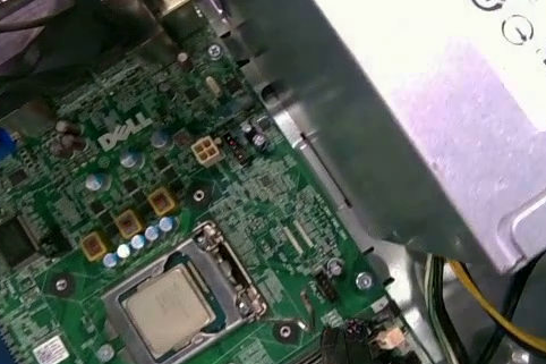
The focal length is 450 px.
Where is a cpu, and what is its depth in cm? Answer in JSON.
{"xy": [172, 312], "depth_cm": 20.2}
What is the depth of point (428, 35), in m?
0.077
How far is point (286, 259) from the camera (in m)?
0.212
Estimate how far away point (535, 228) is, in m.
0.074
